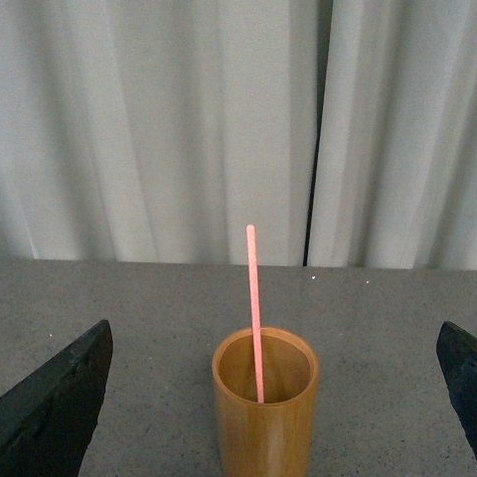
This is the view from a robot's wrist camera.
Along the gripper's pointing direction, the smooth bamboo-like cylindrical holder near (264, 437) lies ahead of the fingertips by 9.7 centimetres.
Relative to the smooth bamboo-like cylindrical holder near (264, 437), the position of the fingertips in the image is higher.
